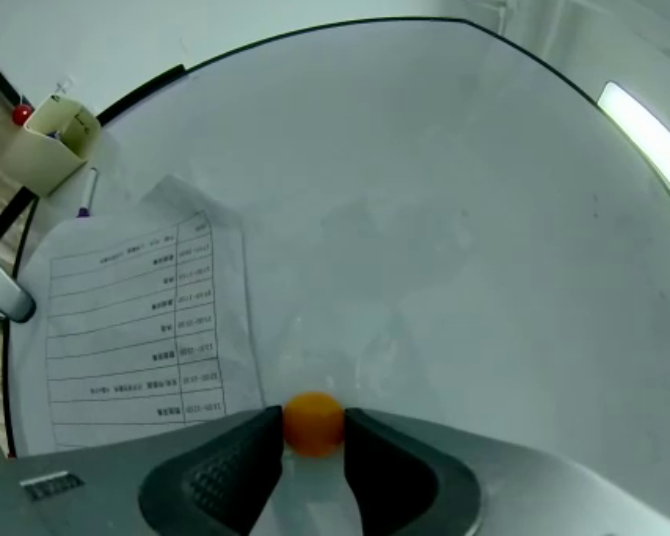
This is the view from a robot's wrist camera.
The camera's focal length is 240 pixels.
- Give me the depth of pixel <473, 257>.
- 5 inches
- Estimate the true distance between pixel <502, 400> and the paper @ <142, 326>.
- 8 inches
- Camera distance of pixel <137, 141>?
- 8 inches
